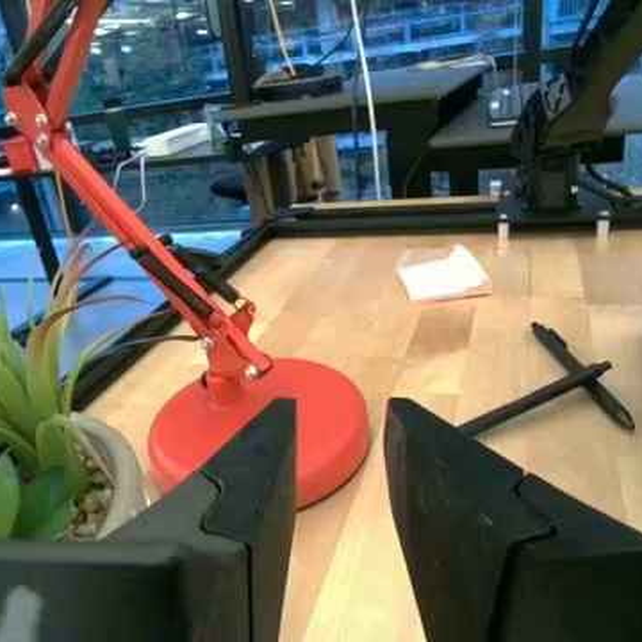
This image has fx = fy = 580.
The side-to-side move that centers the gripper on the black pen at (550,339) is 20 centimeters to the right.
The distance between the lens and the black pen at (550,339) is 46 centimeters.
The TCP reaches the red desk lamp at (38,79) after a tool-frame translation of 18 centimeters to the left, 8 centimeters up and 32 centimeters forward.
